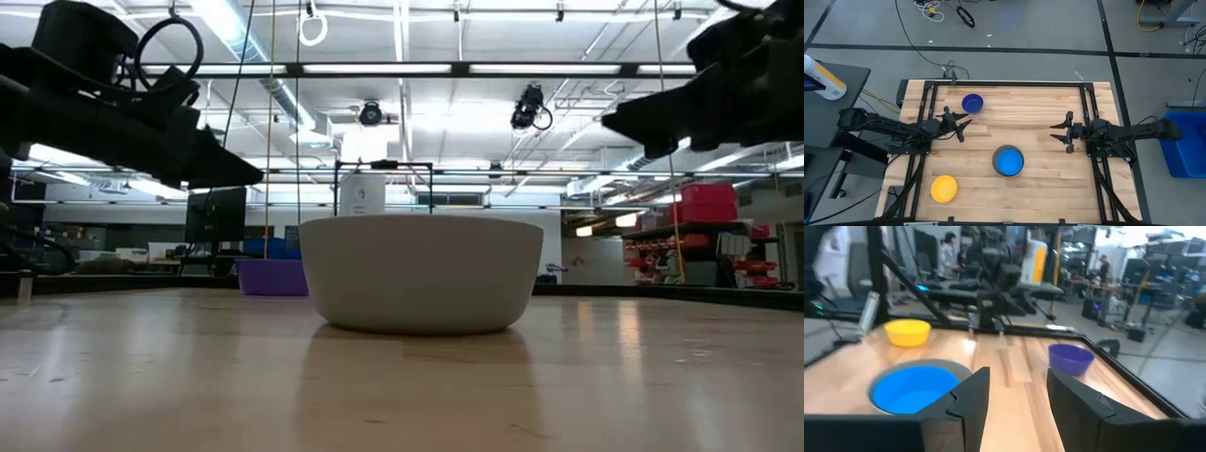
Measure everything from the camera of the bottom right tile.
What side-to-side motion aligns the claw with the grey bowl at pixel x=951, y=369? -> Left by 10.8 centimetres.
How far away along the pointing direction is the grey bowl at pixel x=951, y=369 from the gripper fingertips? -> Roughly 24.3 centimetres.
